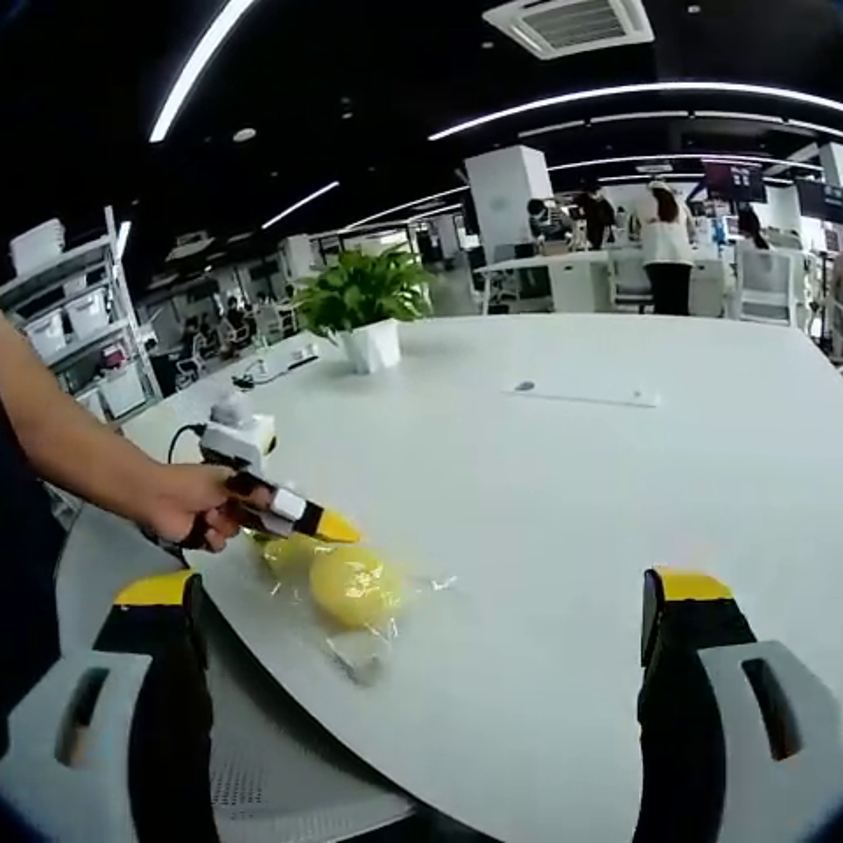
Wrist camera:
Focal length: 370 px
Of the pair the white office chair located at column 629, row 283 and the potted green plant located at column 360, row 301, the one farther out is the white office chair.
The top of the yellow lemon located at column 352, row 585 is 41 mm above the table.
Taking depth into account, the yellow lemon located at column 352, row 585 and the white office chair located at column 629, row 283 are 3256 mm apart.
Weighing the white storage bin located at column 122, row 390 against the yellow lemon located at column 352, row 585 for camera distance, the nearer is the yellow lemon.
